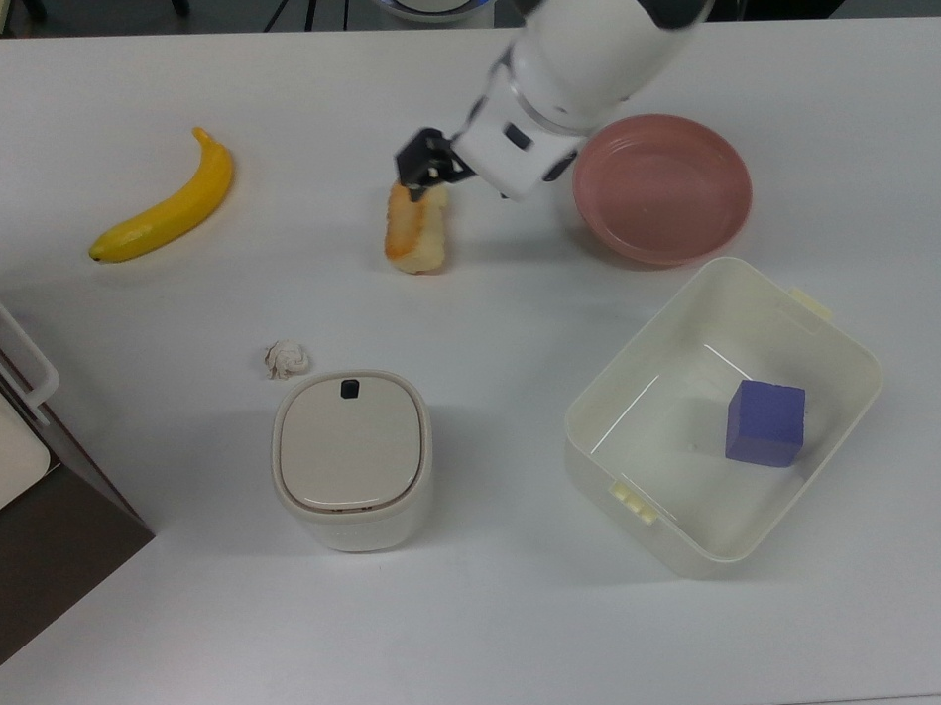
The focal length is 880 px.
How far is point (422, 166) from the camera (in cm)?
71.3
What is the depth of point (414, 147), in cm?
71.5
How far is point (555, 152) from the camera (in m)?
0.619
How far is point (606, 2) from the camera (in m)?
0.511
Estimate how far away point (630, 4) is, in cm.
50.4
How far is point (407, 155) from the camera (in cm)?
73.4
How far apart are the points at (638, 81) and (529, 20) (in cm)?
8.5
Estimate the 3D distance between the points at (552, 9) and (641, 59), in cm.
6.4
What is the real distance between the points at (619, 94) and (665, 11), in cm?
7.7
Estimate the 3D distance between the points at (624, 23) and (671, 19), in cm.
2.8
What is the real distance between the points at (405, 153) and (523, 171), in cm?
15.5
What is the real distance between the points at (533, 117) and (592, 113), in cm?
4.1
